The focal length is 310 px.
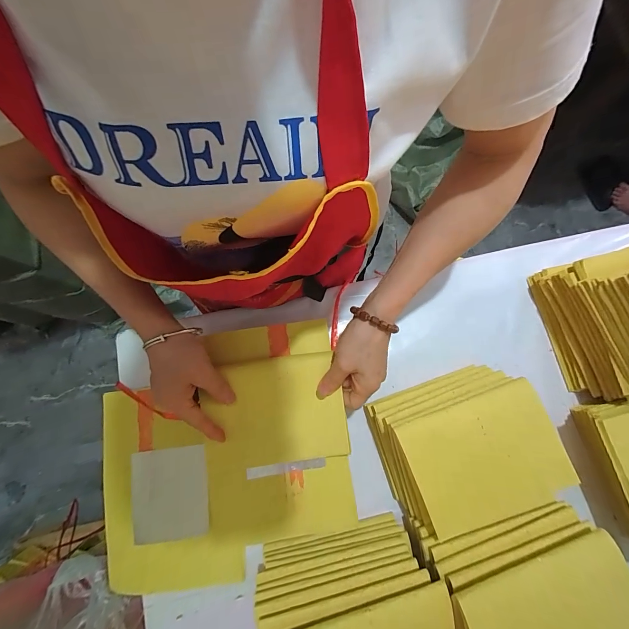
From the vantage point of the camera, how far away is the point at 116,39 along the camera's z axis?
0.126 meters

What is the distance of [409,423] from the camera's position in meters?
0.322

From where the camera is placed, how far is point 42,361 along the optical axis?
1273 millimetres

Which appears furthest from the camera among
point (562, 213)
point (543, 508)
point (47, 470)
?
point (562, 213)

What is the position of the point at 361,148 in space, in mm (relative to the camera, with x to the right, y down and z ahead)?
(25, -86, 161)

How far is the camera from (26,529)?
113.6cm

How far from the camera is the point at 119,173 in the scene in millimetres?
157

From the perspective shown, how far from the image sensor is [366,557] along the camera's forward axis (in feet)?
1.060

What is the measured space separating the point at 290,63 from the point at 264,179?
2.05 inches

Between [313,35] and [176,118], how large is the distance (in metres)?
0.073

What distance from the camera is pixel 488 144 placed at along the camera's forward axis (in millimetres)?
275

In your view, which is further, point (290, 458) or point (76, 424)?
point (76, 424)

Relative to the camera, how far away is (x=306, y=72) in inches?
5.68

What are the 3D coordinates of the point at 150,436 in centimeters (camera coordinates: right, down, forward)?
(-20.3, 15.2, 38.2)

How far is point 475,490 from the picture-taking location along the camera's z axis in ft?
1.069

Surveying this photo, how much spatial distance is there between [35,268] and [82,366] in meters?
0.633

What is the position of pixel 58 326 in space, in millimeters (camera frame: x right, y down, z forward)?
(-1080, 49, 1302)

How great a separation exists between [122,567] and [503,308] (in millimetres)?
572

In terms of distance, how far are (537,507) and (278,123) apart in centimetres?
41.9

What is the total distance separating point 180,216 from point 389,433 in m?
0.295

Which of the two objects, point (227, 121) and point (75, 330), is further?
point (75, 330)

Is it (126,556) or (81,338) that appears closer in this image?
(126,556)

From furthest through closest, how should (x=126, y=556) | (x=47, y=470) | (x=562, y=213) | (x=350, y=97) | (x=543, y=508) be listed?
(x=562, y=213), (x=47, y=470), (x=126, y=556), (x=543, y=508), (x=350, y=97)
